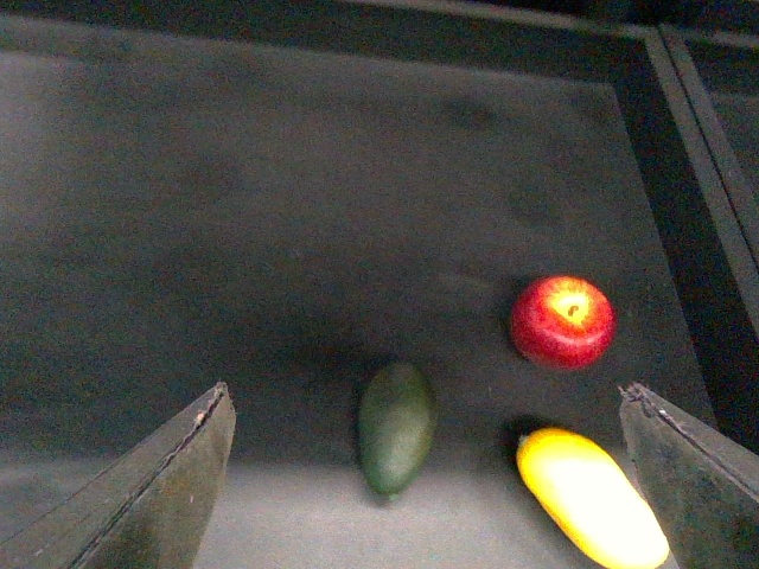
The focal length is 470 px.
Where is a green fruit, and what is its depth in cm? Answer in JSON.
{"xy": [397, 428], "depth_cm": 32.4}
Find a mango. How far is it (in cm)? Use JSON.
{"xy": [592, 499], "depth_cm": 31.6}
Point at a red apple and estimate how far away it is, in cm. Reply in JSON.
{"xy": [563, 321], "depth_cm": 36.1}
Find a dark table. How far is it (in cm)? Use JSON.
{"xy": [238, 191], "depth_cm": 46.6}
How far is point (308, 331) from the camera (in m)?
0.406
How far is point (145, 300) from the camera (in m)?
0.404
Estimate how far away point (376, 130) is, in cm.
52.2
